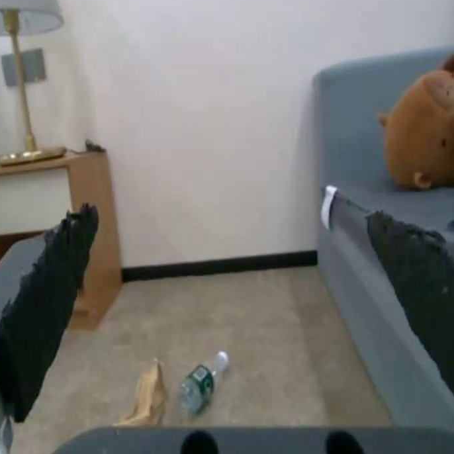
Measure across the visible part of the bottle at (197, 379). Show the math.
True size ≈ 6.9 cm
Opposite edges: (188, 374), (214, 388)
Apparent size = sqrt((214 - 188)^2 + (388 - 374)^2) = 30 px
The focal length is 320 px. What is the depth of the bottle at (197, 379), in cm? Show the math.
Depth = focal length * true size / apparent size = 320 * 6.9 / 30 = 73.6 cm
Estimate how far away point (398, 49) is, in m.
1.17
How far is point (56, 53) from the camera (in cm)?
129.0
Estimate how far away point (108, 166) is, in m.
1.32
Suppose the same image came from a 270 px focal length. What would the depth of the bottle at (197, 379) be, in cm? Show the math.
Depth = focal length * true size / apparent size = 270 * 6.9 / 30 = 62.1 cm
